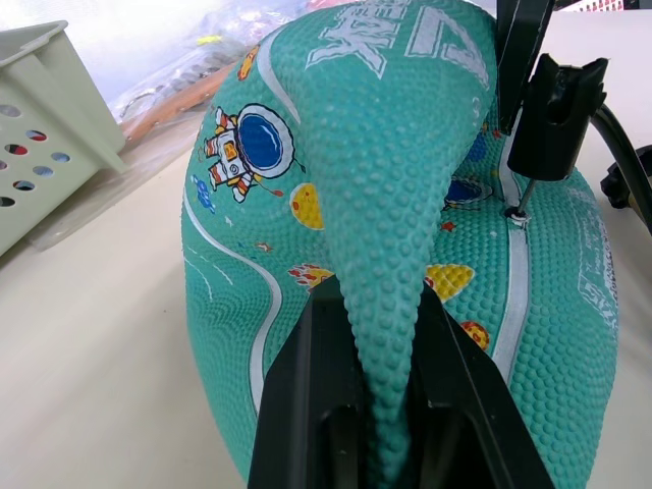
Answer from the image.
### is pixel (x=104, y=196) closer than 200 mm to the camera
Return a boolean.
False

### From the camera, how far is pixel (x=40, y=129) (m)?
Approx. 0.309 m

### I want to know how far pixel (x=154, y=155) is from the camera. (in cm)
Approx. 40.4 cm

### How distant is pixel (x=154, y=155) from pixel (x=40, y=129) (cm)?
Approx. 10.7 cm

